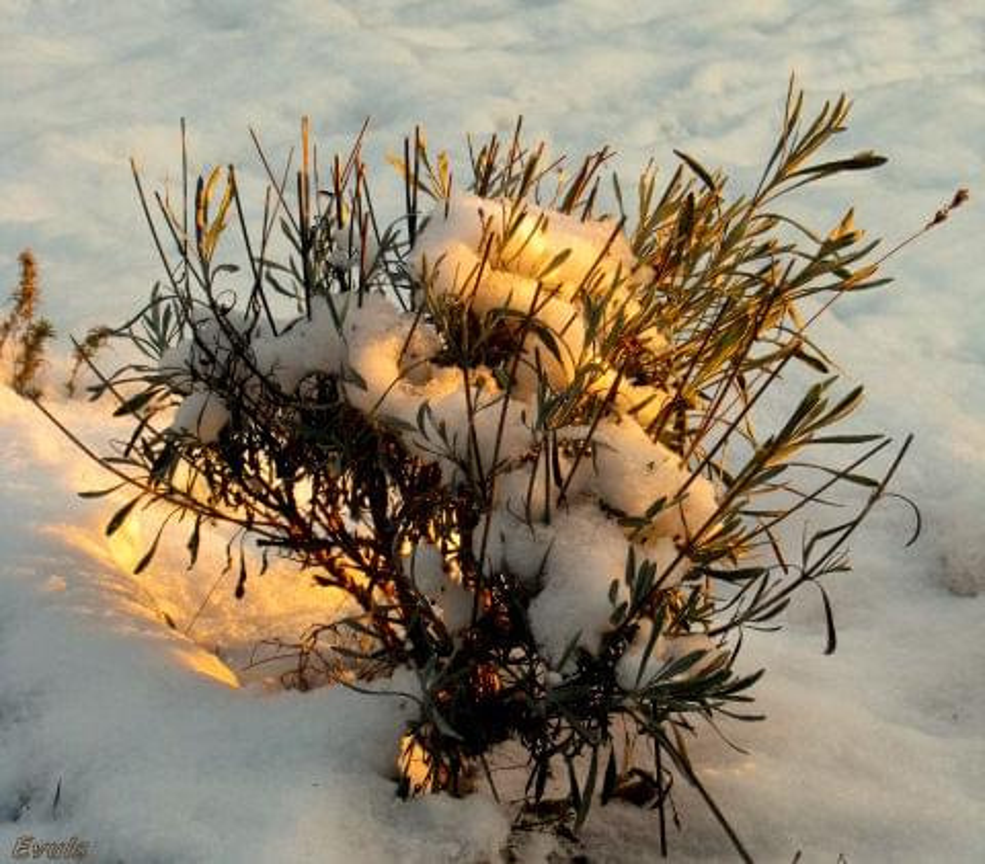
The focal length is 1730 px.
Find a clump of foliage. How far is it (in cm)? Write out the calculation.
Pixel: (511, 440)
Opposite edges: (117, 329), (844, 544)
Size in pixels = √((844 − 117)² + (544 − 329)²) = 758 px
Actual size ≈ 40.0 cm
Distance from the camera = focal length × actual size ÷ size in pixels = 1730 × 40.0 ÷ 758 = 91.3 cm
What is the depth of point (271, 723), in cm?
96.2
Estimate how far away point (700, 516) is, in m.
0.864
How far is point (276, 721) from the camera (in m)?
0.964
